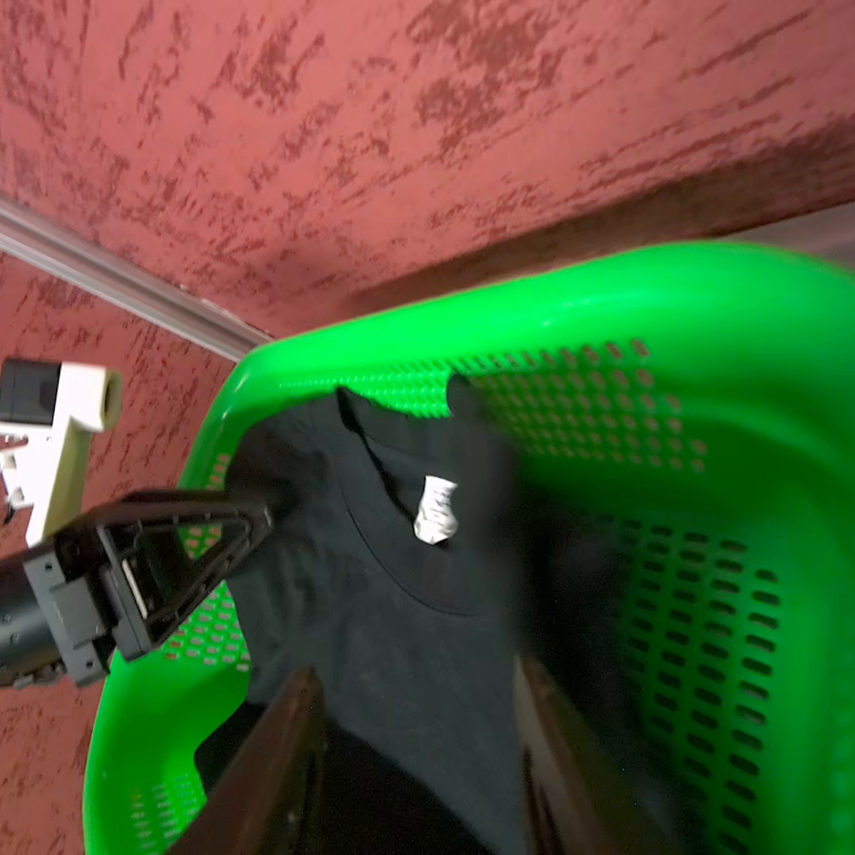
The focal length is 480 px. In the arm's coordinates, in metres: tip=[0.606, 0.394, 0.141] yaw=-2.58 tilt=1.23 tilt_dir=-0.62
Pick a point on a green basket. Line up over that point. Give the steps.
Green basket: pixel (806, 461)
Going straight down, the gripper lands at: (669, 727)
Offset right in the image ≈ 0.068 m
Offset up in the image ≈ 0.048 m
Image right, in the arm's axes = (cos(yaw), sin(yaw)) = (cos(-2.58), sin(-2.58)) = (-0.846, -0.533)
Image up, in the arm's axes = (-sin(yaw), cos(yaw)) = (0.533, -0.846)
Move = offset right × image right + offset up × image up = 0.068 × (-0.846, -0.533) + 0.048 × (0.533, -0.846) = (-0.032, -0.077) m
Target = tip + move = (0.606, 0.394) + (-0.032, -0.077) = (0.574, 0.317) m
Length of the move = √((-0.032)² + (-0.077)²) = 0.083 m
Lined up before moving (within 0.02 m)? 0.083 ≥ 0.02, so no
